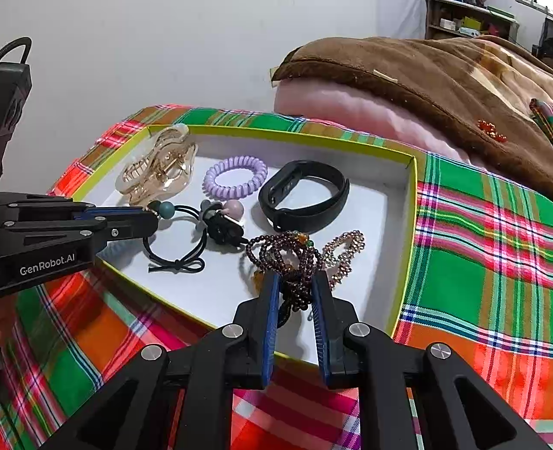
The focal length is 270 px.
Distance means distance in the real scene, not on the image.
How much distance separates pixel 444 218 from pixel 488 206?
0.161 ft

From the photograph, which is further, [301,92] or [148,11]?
[148,11]

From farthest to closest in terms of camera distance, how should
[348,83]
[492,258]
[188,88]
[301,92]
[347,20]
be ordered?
[347,20], [188,88], [301,92], [348,83], [492,258]

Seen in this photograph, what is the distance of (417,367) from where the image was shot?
0.204 feet

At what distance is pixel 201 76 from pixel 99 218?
92.8cm

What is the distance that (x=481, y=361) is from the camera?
100mm

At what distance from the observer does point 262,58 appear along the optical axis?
0.96m

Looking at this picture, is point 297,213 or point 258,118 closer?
point 297,213

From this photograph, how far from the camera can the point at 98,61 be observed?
0.59m

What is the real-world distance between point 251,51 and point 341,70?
2.522 feet

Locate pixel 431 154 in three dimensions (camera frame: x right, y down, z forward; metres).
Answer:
(0.145, -0.065, 0.212)

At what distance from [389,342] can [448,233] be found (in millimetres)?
125

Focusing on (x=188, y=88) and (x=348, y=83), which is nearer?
(x=348, y=83)

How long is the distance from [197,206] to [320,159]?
0.10 metres

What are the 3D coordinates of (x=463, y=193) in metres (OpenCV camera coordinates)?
(0.151, -0.024, 0.176)

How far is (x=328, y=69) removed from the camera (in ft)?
1.15

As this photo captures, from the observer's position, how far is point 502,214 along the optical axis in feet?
0.51

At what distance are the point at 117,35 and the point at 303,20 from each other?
0.80m

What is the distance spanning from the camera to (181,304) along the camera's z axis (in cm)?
15.5

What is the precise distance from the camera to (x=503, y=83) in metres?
0.37

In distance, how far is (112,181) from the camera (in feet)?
0.80

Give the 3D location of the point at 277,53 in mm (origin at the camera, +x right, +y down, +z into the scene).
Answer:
(-6, -741, 979)

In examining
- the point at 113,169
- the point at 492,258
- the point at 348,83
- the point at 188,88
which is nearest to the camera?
the point at 492,258
